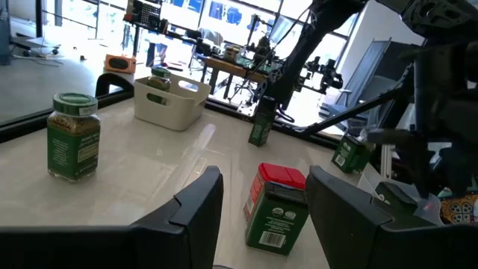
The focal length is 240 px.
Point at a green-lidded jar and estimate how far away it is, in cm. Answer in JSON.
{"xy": [73, 119], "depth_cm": 31.8}
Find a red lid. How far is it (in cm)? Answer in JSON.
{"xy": [286, 175], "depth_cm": 32.6}
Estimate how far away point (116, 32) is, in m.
3.85
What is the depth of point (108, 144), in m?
0.48
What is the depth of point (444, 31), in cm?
31.3
